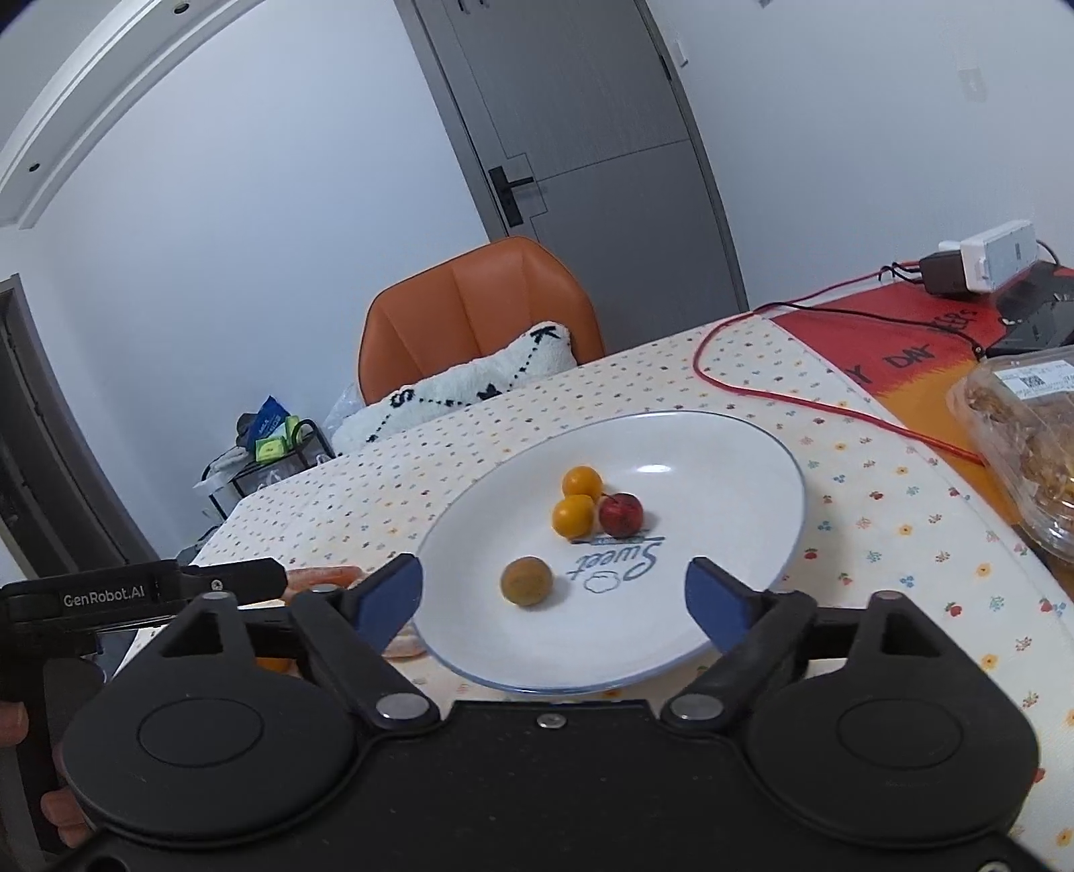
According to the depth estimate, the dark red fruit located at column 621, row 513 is 26.9 cm from the camera.
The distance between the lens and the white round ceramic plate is 26.4 cm.
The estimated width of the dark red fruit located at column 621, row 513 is 2.5 cm.
